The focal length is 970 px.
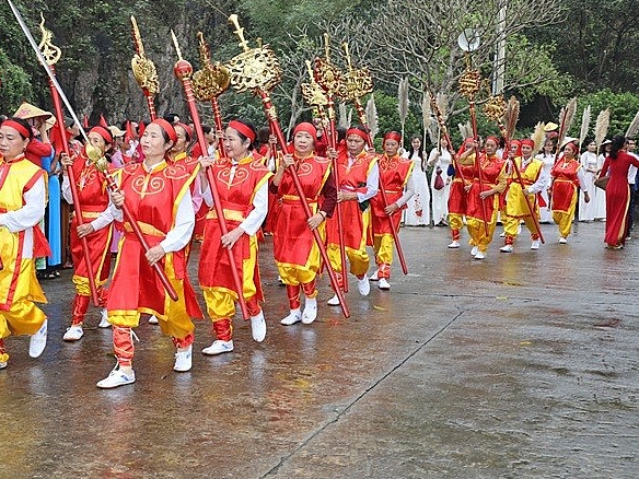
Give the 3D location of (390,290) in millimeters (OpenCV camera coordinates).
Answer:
(718, 517, 10003)

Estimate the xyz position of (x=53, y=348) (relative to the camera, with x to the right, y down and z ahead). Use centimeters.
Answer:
(-191, 78, 696)

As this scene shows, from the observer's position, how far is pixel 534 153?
16.3 meters

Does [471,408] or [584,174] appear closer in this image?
[471,408]

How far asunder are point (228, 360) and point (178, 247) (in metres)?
1.15

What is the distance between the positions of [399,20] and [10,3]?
17116 millimetres

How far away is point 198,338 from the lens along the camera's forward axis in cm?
742

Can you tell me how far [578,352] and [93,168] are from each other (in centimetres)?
383

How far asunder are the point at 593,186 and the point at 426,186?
4.78 metres

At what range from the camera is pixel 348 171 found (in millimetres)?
9292

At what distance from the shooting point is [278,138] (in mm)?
7587

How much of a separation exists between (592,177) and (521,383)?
623 inches

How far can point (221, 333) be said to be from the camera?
6.75 meters

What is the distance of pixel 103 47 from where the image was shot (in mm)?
29054

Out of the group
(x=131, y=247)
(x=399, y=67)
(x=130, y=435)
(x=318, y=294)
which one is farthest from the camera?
(x=399, y=67)

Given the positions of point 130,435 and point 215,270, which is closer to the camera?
point 130,435

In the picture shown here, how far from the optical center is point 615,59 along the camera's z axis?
33078 millimetres

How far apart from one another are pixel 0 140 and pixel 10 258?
2.43 ft

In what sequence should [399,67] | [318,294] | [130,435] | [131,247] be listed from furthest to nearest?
1. [399,67]
2. [318,294]
3. [131,247]
4. [130,435]

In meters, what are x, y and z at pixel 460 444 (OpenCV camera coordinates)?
(0.68, 0.99, 4.80)

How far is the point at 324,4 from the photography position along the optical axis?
28258mm

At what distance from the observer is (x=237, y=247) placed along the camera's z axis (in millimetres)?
6606

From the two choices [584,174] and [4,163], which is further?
[584,174]
